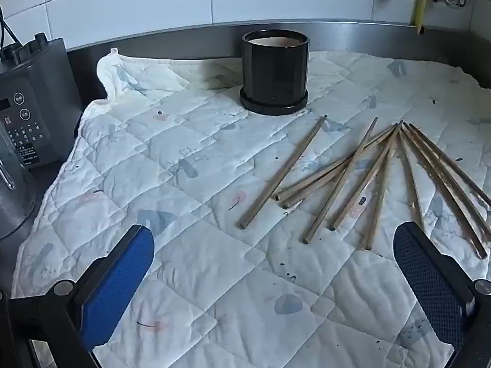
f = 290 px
Side to side, the width of the black round holder is about 3.8 inches.
Seen from the camera, the black round holder lies at a depth of 15.6 inches.
The light wooden chopstick at (422, 159) and the black round holder at (275, 56) are 9.7 inches apart.
